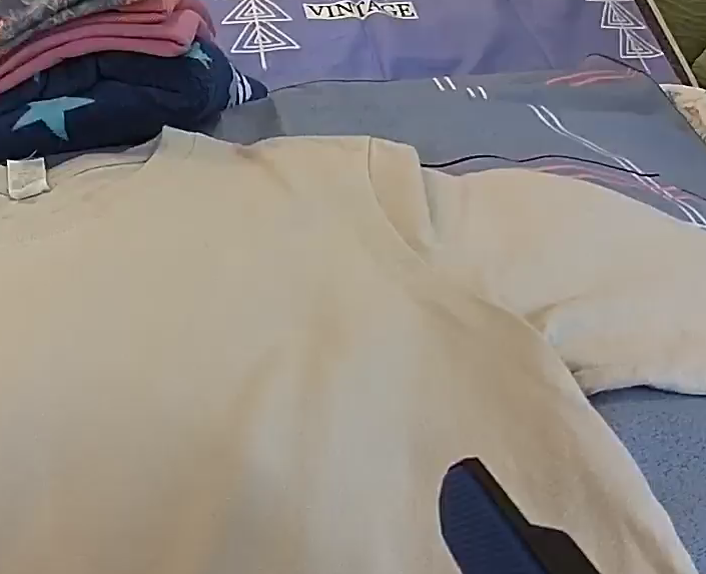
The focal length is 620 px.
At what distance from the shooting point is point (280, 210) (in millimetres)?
292

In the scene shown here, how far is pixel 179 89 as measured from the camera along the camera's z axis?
37.5cm

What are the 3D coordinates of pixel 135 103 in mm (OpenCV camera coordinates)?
(-136, -120, 369)

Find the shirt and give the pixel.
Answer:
(144, 393)

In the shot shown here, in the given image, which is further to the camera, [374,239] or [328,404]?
[374,239]

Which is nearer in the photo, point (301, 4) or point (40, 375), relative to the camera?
point (40, 375)

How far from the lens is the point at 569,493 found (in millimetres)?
162

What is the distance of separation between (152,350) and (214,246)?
0.230 ft

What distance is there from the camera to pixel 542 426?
0.587 feet

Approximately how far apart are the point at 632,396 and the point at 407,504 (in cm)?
9.1

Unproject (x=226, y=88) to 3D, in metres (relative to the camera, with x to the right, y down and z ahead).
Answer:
(-0.088, -0.146, 0.430)

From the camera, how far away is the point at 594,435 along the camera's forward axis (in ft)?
0.565

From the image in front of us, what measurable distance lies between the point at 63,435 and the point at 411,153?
23.0cm

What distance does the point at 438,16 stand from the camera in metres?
0.822

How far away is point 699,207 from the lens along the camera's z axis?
36.1 centimetres

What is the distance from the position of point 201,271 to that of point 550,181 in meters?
0.198

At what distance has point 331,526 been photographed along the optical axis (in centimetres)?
15.4
